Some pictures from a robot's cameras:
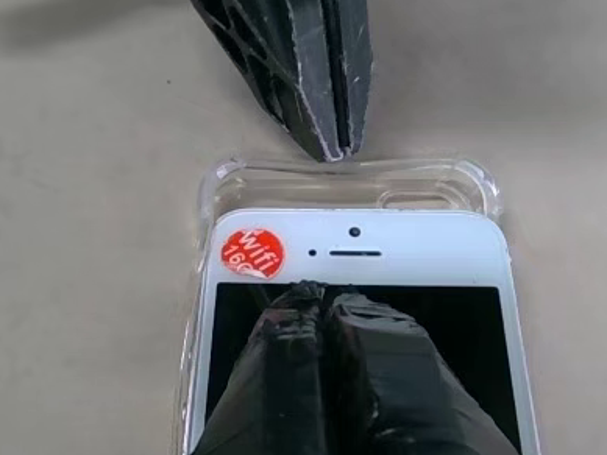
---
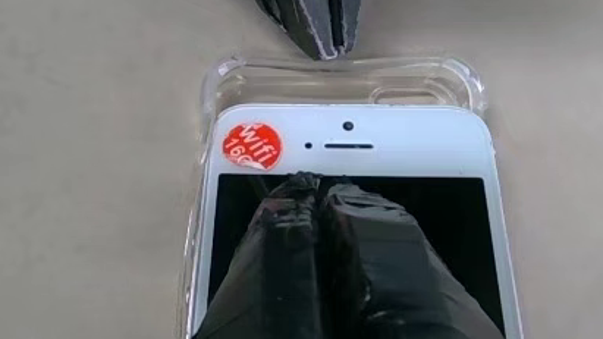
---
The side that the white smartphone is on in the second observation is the right.
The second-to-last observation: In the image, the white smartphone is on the right.
